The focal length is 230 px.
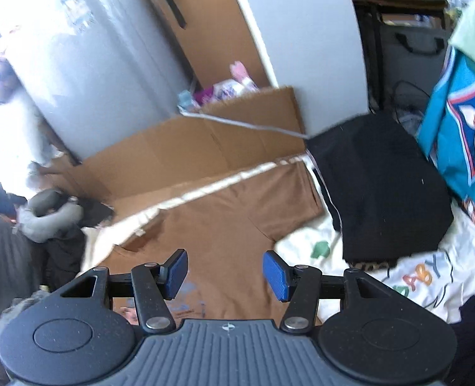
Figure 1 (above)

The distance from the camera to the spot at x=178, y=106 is 27.8 inches.
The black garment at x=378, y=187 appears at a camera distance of 14.9 inches.
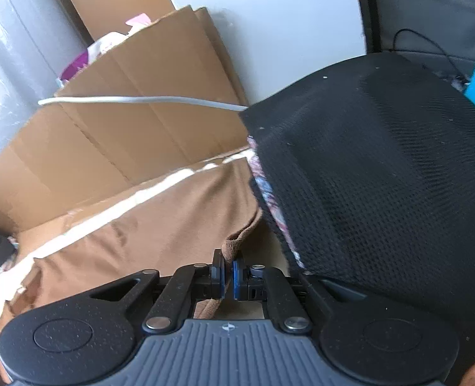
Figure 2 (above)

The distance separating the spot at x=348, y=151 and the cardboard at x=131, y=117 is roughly 10.9 inches.
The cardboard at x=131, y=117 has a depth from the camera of 11.4 inches.
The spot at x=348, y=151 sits 4.9 inches from the camera.
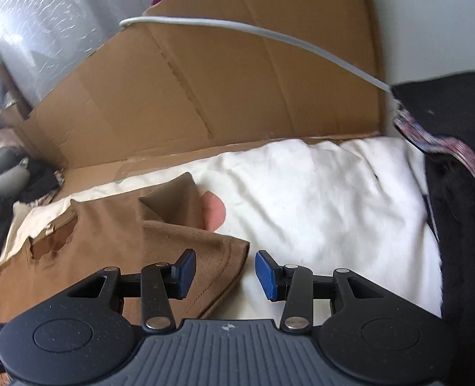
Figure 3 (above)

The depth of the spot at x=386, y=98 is 7.9 inches.
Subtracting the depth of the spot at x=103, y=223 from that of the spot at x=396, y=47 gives -4.2 inches.
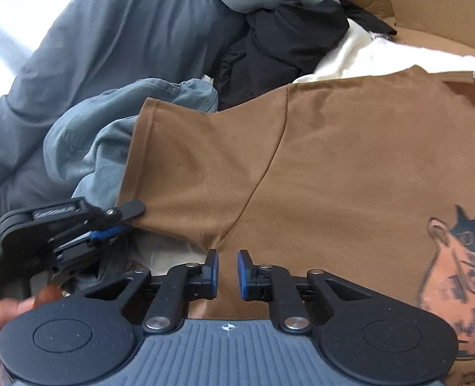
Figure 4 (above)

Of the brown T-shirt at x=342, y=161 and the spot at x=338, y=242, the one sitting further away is the brown T-shirt at x=342, y=161.
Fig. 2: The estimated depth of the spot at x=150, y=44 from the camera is 8.4 inches.
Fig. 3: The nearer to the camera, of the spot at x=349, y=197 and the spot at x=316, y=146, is the spot at x=349, y=197.
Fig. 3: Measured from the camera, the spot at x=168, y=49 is 9.4 inches away.
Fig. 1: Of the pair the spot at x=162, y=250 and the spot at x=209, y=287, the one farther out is the spot at x=162, y=250.
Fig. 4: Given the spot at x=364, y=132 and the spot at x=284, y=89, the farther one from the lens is the spot at x=284, y=89.
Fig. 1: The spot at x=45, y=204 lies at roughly 28.9 inches from the camera.
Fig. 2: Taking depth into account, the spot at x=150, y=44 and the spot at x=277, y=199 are 9.0 inches apart.
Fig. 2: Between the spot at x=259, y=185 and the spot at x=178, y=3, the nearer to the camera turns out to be the spot at x=259, y=185.
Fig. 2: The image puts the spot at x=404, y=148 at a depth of 4.4 inches.
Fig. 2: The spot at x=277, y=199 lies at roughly 4.7 inches from the camera.
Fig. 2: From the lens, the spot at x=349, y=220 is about 4.1 inches away.
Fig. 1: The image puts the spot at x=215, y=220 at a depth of 22.8 inches.
